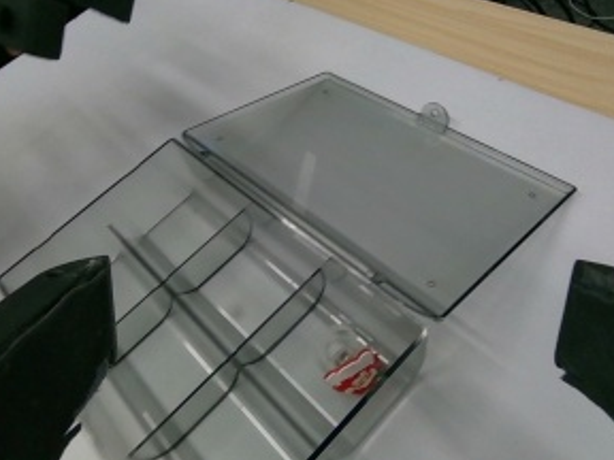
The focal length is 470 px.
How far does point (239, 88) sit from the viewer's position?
355mm

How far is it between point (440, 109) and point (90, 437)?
27.4cm

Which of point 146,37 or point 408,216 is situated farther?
point 146,37

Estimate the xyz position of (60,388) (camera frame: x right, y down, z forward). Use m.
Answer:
(-0.037, 0.024, 0.068)

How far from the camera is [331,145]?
0.989 feet

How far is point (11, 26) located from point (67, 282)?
6.33 inches

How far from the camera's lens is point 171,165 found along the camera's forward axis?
0.903 feet

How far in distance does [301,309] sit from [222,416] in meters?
0.06

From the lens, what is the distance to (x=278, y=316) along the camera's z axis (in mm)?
238

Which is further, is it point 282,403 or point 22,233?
point 22,233

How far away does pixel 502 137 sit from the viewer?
280 mm

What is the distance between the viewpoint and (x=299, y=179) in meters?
0.29

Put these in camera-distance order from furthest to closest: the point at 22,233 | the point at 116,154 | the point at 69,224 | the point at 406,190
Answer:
the point at 116,154 → the point at 22,233 → the point at 406,190 → the point at 69,224

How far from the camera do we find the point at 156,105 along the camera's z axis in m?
0.36

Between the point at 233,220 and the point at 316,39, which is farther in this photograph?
the point at 316,39

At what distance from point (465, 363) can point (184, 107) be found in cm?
27.0

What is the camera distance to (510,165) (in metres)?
0.27

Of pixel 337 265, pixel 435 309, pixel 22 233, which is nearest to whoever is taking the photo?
pixel 435 309

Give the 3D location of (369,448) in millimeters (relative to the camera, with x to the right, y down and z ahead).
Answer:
(27, 95, 200)

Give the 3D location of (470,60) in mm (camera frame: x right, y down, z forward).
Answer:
(122, -127, 353)

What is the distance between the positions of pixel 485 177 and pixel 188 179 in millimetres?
177

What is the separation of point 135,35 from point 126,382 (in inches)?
13.14

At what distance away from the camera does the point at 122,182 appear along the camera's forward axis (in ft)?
0.84
